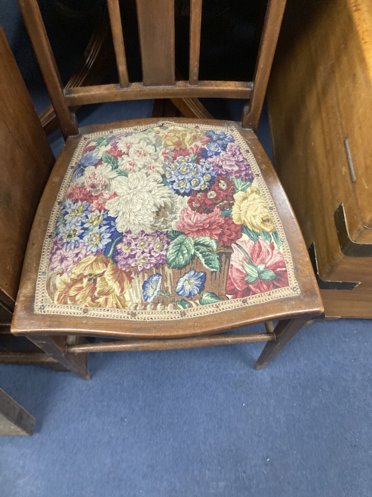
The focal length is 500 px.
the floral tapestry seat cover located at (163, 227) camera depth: 71.5 cm
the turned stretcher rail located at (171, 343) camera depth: 77.4 cm
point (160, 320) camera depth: 65.9 cm
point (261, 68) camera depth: 72.4 cm
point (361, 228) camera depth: 66.0 cm
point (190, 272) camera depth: 67.9 cm
